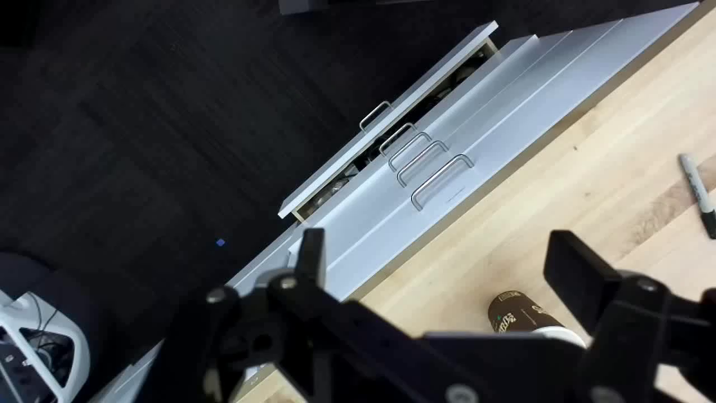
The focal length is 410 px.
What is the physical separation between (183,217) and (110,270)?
0.33 m

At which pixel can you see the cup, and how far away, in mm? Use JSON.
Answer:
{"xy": [518, 312], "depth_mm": 494}

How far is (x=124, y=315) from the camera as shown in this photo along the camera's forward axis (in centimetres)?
147.9

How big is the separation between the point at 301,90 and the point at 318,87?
0.06 m

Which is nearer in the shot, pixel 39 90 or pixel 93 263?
pixel 39 90

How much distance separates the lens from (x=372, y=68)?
50.90 inches

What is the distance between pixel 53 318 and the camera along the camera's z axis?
4.075 feet

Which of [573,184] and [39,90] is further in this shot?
[39,90]

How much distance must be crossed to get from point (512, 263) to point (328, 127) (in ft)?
3.00

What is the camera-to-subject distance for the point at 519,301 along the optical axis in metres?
0.52

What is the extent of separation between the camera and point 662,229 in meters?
0.54

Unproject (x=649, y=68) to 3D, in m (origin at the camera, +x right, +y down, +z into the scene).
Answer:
(0.337, -0.158, 0.480)

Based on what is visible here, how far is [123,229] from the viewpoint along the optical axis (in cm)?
139.5

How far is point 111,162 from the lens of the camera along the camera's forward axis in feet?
4.36

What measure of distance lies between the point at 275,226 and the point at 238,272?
21.8 cm

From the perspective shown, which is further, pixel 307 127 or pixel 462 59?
pixel 307 127

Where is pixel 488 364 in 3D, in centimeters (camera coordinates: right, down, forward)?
(2.7, 3.4, 8.7)

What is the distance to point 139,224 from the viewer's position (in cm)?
139.3
